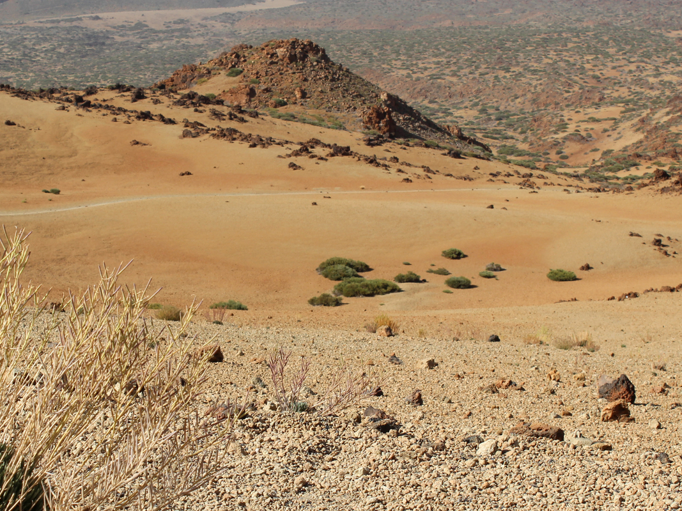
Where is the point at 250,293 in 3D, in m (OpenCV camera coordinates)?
(-2.41, 1.01, 18.75)

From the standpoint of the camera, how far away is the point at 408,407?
23.1ft

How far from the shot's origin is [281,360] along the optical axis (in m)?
7.44

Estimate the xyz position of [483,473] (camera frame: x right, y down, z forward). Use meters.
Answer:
(1.05, 1.63, 5.44)

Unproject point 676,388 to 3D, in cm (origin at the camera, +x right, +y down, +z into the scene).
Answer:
(383, 154, 873)

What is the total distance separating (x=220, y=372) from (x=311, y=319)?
23.2 ft

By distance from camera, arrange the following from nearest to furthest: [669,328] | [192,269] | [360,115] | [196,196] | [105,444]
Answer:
[105,444] < [669,328] < [192,269] < [196,196] < [360,115]

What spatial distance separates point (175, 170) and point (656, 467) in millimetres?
32478

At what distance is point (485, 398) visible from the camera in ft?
24.8

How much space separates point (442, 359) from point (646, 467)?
364cm

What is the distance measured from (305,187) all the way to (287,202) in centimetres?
610

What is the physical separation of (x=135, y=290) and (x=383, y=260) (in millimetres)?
20463

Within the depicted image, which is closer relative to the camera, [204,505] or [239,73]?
[204,505]

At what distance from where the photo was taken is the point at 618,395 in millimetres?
7666

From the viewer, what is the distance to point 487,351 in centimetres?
989

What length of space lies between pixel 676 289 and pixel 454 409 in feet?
47.2

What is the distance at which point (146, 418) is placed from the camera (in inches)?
125

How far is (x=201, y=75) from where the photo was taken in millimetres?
57564

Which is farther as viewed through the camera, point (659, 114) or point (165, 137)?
point (659, 114)

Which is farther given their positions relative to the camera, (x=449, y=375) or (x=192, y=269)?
(x=192, y=269)

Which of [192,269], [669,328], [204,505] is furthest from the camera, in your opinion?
[192,269]

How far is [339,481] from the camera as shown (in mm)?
5167

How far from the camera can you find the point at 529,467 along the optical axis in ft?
18.3
